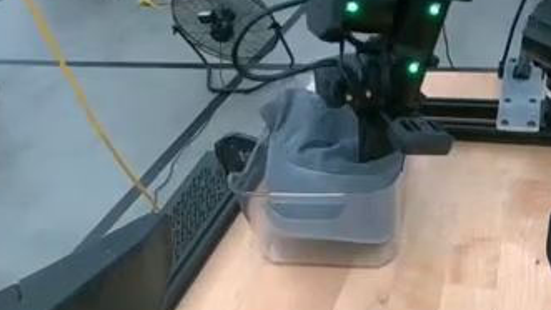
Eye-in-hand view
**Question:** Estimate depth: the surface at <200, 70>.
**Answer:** Approx. 119.4 inches.

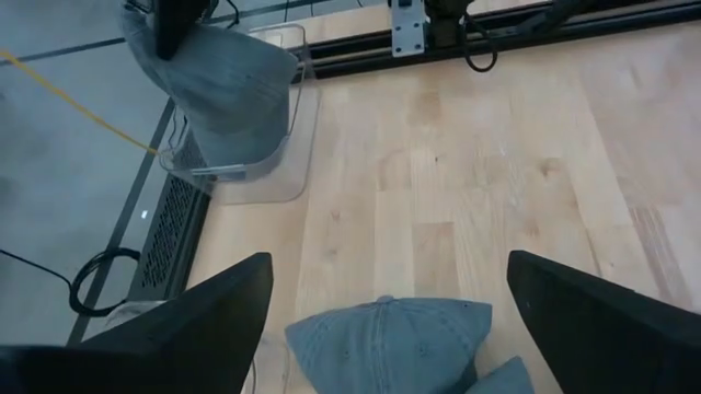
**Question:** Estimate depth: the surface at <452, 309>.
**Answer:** Approx. 11.9 inches.

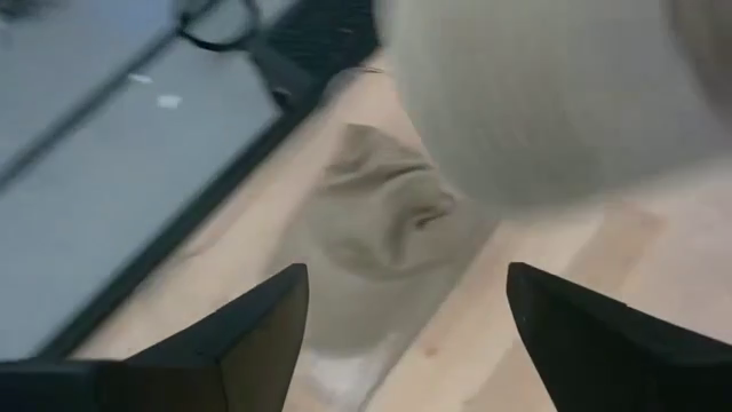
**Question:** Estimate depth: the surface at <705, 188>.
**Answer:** Approx. 14.4 inches.

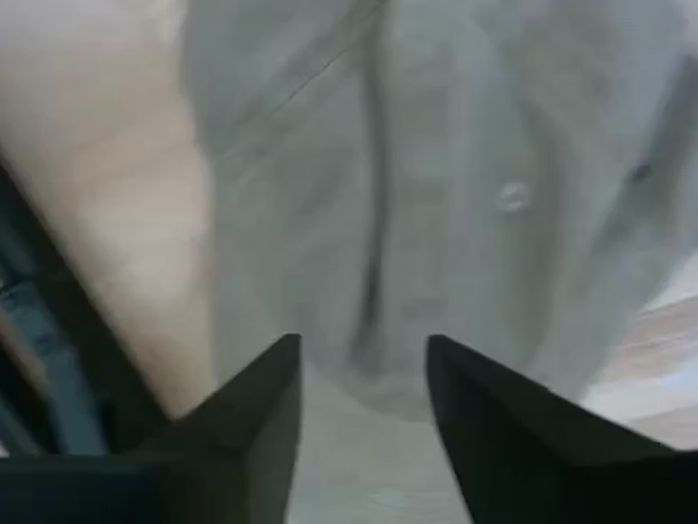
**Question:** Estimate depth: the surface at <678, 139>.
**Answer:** Approx. 5.9 inches.

